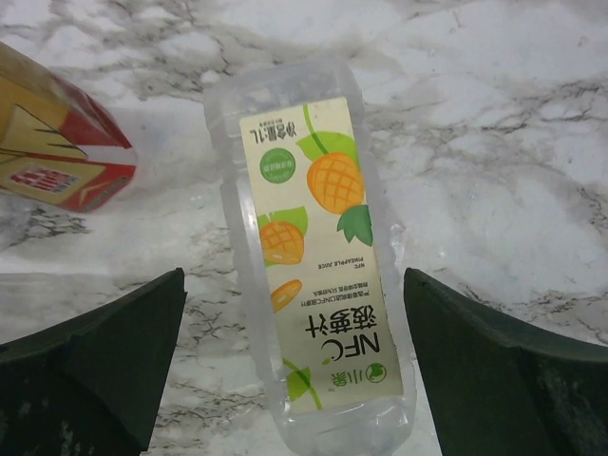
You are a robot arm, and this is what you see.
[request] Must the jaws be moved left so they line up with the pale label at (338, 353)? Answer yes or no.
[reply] No
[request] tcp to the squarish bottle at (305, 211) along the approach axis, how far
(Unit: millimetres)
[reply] 30
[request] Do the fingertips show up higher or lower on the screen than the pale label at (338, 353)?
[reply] Higher
